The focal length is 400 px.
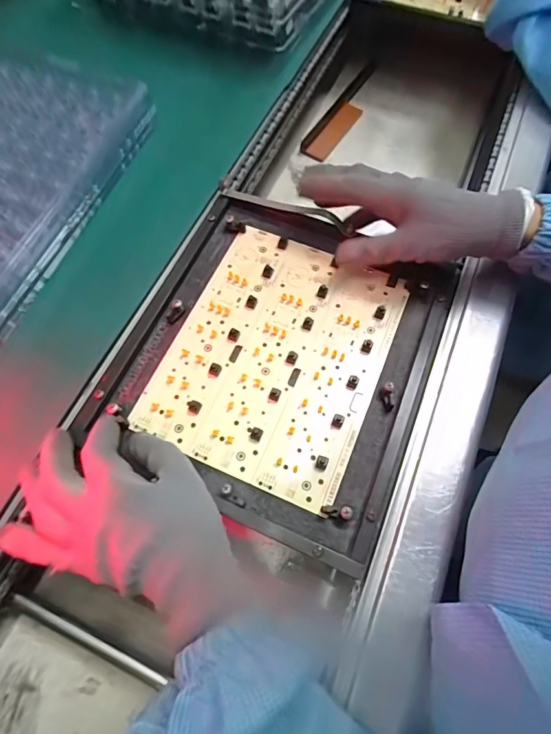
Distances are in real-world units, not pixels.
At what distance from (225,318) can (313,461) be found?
14.2 centimetres

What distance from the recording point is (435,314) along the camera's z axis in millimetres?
344

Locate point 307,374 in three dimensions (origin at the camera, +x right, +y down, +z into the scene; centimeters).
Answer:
(2.6, 0.6, 33.1)

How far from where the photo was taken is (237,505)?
290 millimetres

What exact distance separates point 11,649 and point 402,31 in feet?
2.79

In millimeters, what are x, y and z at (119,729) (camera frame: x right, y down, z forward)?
(-124, 290, 322)

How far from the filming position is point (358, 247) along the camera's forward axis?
0.33 metres

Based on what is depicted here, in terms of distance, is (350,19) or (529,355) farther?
(529,355)

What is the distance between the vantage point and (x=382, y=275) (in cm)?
36.2

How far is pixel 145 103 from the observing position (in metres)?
0.40

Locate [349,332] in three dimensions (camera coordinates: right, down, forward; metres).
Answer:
(0.063, -0.030, 0.344)

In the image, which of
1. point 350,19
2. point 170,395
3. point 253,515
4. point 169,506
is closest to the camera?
point 169,506

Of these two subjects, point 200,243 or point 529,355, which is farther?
point 529,355

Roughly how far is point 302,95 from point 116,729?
654 millimetres

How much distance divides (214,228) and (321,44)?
29.2cm

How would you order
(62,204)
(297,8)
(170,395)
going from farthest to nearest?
(297,8) → (62,204) → (170,395)

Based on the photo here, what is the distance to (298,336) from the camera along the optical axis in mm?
345

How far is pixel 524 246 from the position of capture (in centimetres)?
30.0

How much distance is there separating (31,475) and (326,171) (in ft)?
1.05

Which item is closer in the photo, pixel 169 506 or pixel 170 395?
pixel 169 506

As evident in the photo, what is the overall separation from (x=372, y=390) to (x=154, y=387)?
0.18 m

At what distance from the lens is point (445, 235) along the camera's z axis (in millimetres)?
301

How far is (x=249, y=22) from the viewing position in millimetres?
414
